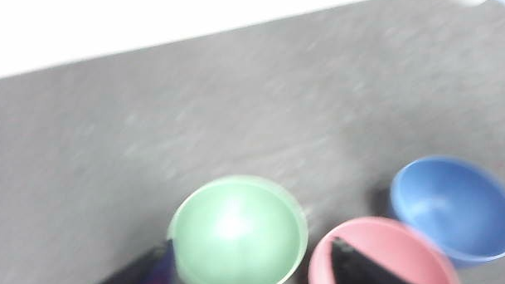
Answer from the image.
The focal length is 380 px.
Does reaching the green bowl at (237, 237) mean moving the hand left or right?
Left for the green bowl at (237, 237).
Determine if the end effector, advanced 30 inches along its pointing direction, would still be short of the green bowl at (237, 237). True or false?
False.
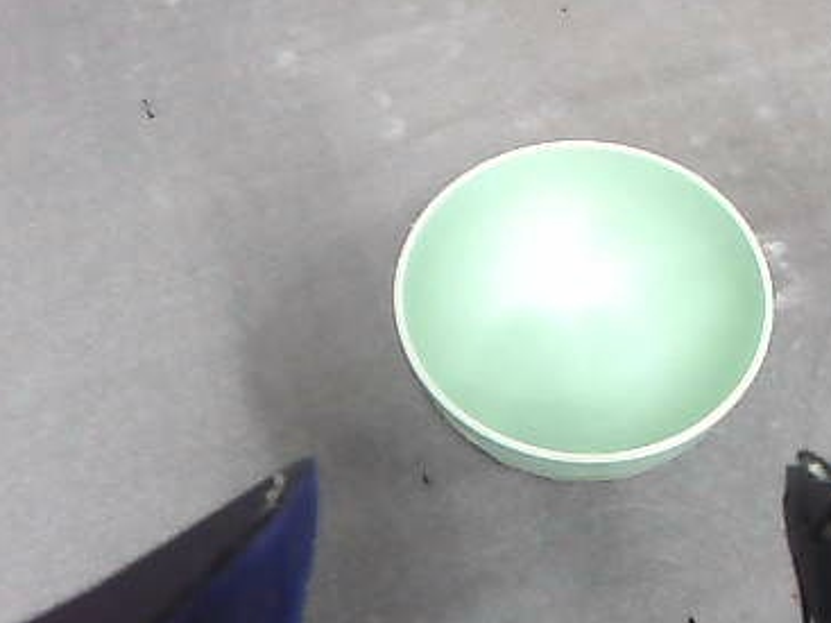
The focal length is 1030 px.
Does reaching the green bowl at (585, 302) mean moving the hand left or right?
Right for the green bowl.
Determine if the end effector, advanced 10 inches along its pointing direction, would still be short of the green bowl. True or false?
True.
